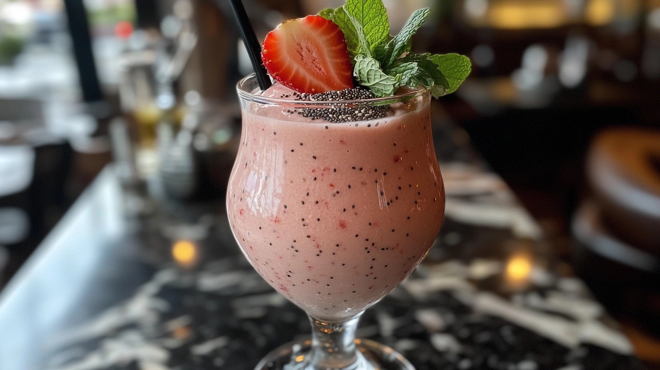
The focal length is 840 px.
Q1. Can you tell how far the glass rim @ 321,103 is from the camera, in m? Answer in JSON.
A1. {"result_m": 0.334}

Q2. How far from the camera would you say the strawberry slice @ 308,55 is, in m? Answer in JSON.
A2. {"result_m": 0.344}

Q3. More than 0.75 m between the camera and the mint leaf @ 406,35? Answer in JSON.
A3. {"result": false}

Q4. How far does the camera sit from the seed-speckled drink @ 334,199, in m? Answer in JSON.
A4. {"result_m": 0.346}

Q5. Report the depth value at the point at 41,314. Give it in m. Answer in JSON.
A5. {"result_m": 0.447}

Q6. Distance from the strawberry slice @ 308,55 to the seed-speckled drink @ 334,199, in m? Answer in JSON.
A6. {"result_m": 0.059}

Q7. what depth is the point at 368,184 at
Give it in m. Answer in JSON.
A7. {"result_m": 0.348}

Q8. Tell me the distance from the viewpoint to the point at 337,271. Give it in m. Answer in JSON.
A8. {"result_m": 0.354}

